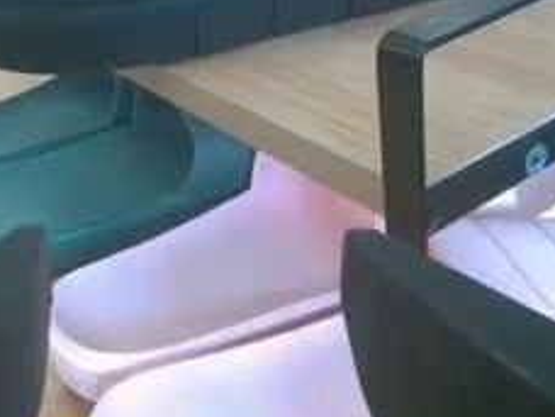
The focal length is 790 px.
<question>Is pixel (322, 247) at a shallower depth than pixel (295, 142)? Write 1 for yes and 0 for no.</question>
<answer>0</answer>
<question>farther from camera: pixel (62, 191) than pixel (30, 325)? Write 1 for yes and 0 for no.</question>
<answer>1</answer>
<question>Pixel (322, 247) to pixel (295, 142), how far? Tell me briefly.</question>
<answer>Around 184 mm.</answer>
<question>I'm trying to figure out if pixel (6, 84) or pixel (247, 293) is closer to the camera. Which? Tell me briefly.</question>
<answer>Pixel (247, 293), it seems.</answer>
<question>Camera distance of pixel (178, 120)? Tell me briefly.</question>
<answer>It's about 471 mm away.</answer>
<question>Distance, pixel (62, 191) to pixel (178, 120)? Tell me briefly.</question>
<answer>That's roughly 87 mm.</answer>
<question>I want to know how far pixel (247, 293) is from pixel (30, 325). Tell me briefly.</question>
<answer>About 270 mm.</answer>
